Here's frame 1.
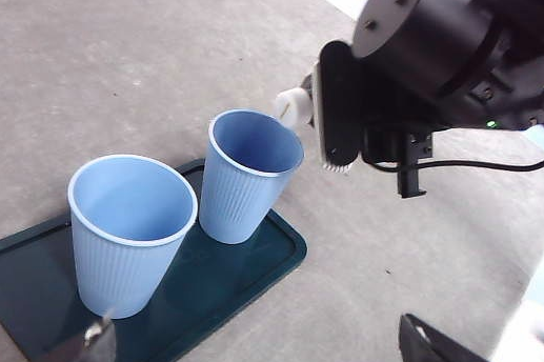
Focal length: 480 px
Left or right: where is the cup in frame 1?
Left.
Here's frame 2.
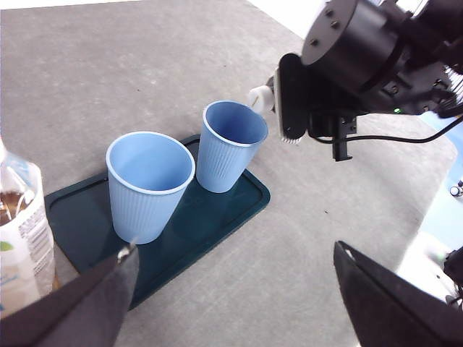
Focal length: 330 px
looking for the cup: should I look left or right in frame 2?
Left.
